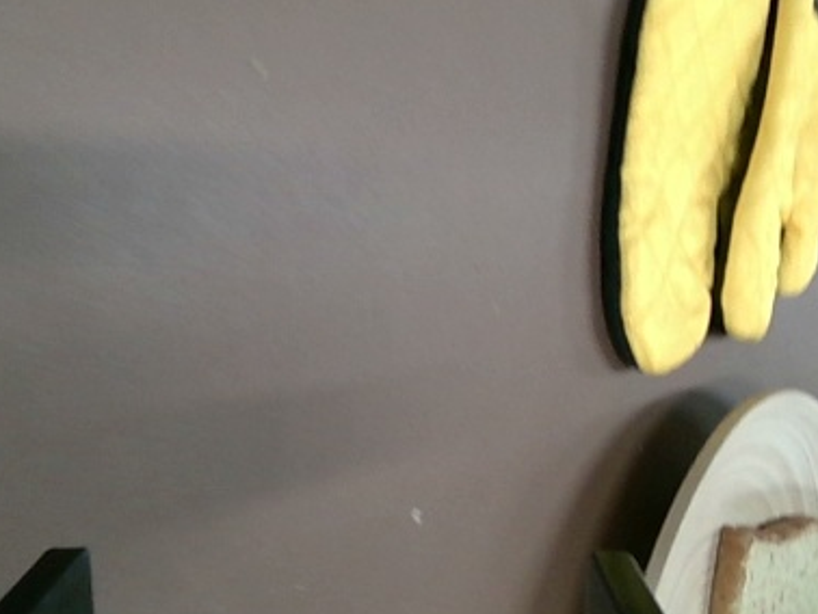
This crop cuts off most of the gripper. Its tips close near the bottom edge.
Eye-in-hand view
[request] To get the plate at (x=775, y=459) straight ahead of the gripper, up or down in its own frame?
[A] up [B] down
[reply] [B]
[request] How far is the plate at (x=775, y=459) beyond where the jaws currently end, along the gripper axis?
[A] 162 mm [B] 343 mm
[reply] [B]
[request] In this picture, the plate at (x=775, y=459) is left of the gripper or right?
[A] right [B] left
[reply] [A]
